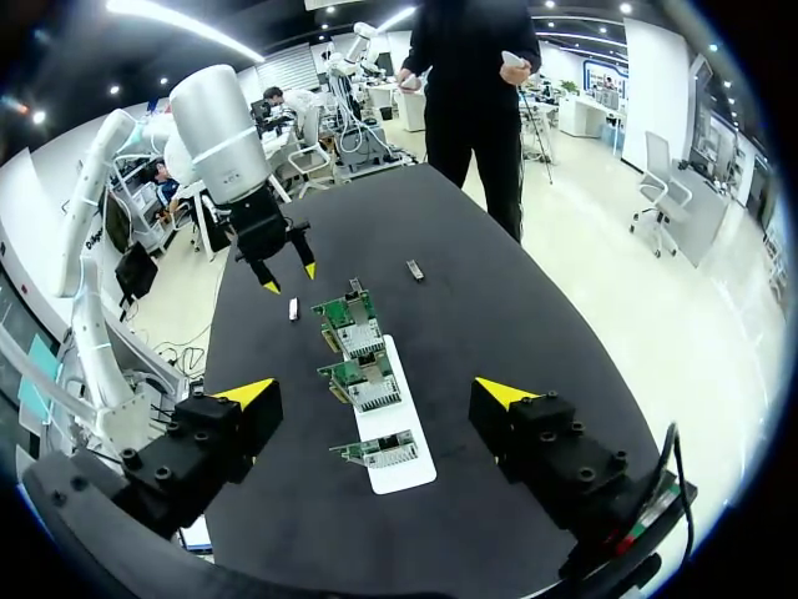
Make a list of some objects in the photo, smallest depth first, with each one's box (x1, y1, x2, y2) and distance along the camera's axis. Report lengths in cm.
- green circuit board: [318, 352, 393, 388]; 23.4 cm
- white rectangular tray: [353, 336, 436, 494]; 31.8 cm
- white desk: [519, 99, 559, 165]; 188.3 cm
- white office chair: [281, 106, 334, 200]; 219.5 cm
- white desk: [397, 91, 426, 132]; 325.4 cm
- white desk: [367, 84, 397, 110]; 409.6 cm

